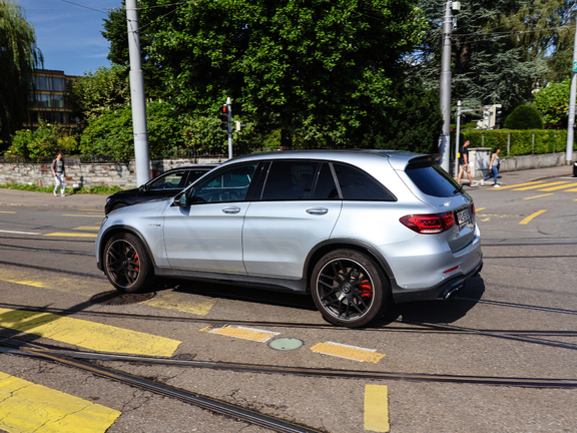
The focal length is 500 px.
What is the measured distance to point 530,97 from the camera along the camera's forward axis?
43.3 m

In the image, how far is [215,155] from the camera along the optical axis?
851 inches

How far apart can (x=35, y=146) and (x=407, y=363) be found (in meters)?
24.5

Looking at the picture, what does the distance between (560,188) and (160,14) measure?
59.1ft

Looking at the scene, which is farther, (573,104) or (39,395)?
(573,104)

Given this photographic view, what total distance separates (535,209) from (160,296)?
1114 cm

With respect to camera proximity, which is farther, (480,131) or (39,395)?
(480,131)

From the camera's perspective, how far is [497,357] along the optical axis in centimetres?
414

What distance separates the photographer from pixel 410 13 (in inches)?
862

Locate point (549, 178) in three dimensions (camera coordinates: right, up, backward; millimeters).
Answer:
(13109, 1888, -25128)

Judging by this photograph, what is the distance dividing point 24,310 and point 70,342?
1.41 meters

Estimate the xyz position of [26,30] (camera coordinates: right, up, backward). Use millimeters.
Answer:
(-16564, 11748, -31415)

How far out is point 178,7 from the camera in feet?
63.4

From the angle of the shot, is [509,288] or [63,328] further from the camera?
[509,288]

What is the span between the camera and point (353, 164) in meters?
4.99

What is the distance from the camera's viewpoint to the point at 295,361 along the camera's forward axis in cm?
415

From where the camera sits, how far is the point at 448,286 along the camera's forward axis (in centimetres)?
463

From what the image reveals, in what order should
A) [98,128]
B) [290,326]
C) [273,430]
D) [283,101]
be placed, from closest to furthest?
[273,430], [290,326], [283,101], [98,128]

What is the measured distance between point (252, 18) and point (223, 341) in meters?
16.4

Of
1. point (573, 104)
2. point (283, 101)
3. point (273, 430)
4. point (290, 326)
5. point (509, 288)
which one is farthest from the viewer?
point (573, 104)

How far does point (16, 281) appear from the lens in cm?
707

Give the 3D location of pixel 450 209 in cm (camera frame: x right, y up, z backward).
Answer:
(153, 6, -474)

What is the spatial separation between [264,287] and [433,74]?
32223 millimetres
